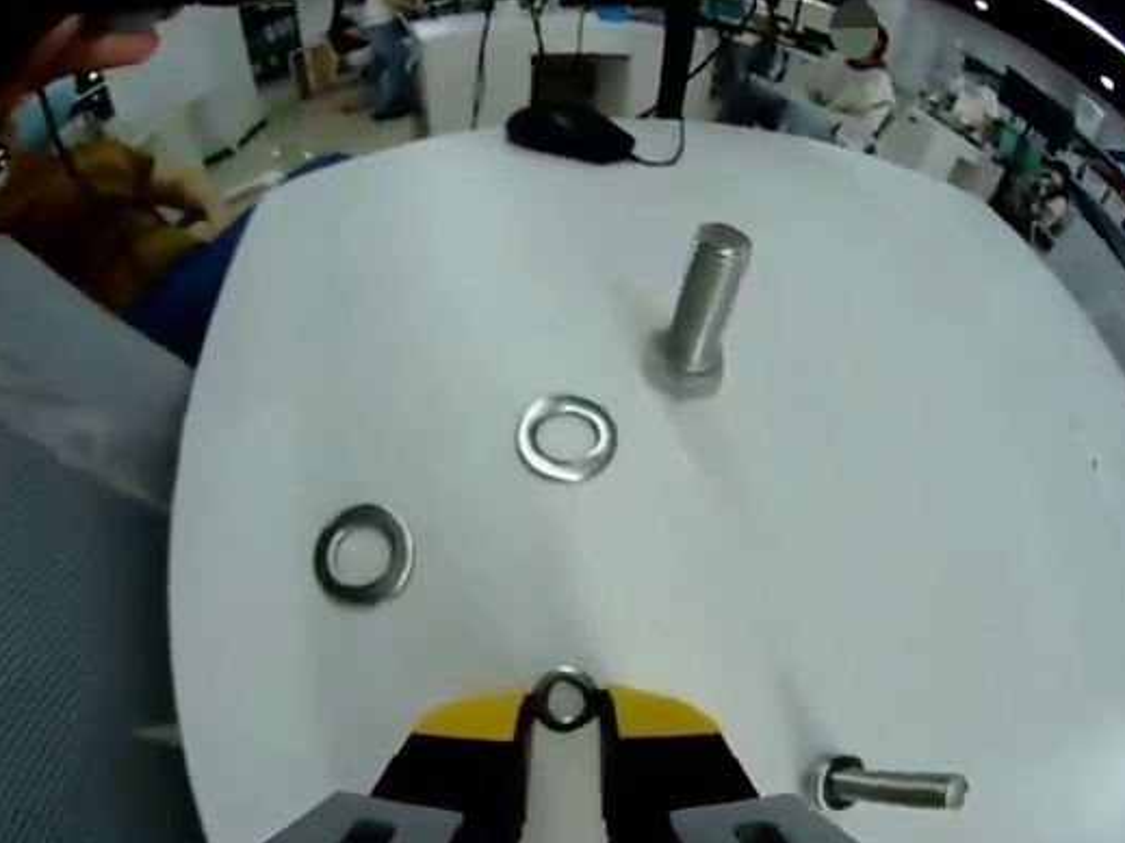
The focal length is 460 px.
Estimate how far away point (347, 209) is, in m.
0.26
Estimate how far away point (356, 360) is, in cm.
18.5
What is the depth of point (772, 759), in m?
0.11
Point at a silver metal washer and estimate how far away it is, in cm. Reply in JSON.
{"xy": [582, 469], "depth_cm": 15.7}
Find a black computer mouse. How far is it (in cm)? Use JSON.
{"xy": [577, 133], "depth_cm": 26.9}
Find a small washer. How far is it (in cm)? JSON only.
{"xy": [369, 514], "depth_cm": 14.9}
